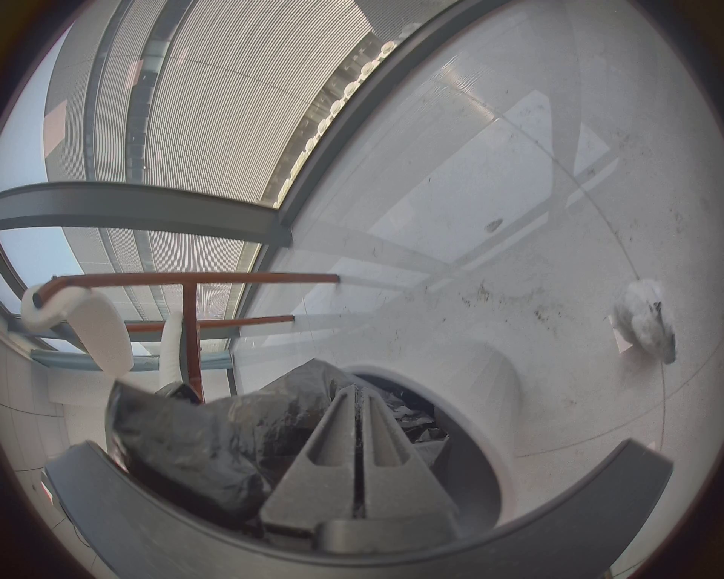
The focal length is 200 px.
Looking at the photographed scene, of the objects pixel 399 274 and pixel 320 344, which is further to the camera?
pixel 320 344

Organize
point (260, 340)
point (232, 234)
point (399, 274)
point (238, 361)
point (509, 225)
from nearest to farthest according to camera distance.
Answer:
point (509, 225) < point (399, 274) < point (232, 234) < point (260, 340) < point (238, 361)

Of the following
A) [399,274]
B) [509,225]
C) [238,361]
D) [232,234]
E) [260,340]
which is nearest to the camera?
[509,225]

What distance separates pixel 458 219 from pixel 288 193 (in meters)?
0.702

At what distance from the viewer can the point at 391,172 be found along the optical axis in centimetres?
42.6

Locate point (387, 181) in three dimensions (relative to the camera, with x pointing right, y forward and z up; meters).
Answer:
(0.068, 0.434, 0.264)

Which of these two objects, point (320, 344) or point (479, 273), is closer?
point (479, 273)

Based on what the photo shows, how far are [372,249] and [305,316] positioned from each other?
1.310ft

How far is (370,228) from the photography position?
0.477 m

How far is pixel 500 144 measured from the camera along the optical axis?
243mm

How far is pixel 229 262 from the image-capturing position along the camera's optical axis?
98.4 centimetres

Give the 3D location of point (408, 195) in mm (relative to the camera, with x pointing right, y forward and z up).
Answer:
(107, 392, 208)

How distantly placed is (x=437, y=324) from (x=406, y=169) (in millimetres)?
346

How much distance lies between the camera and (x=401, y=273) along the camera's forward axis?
1.333 ft

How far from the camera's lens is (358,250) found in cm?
50.9

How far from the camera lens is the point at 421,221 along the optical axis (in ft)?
1.213

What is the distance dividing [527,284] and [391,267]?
267 millimetres

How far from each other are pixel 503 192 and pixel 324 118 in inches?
23.35

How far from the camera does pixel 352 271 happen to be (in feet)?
1.723

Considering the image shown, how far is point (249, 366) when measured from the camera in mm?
1461

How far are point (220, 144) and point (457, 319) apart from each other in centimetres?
84.0

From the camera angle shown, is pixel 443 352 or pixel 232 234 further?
pixel 232 234

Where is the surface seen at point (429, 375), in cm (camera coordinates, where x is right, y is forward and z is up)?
(13.7, 35.1, -16.6)
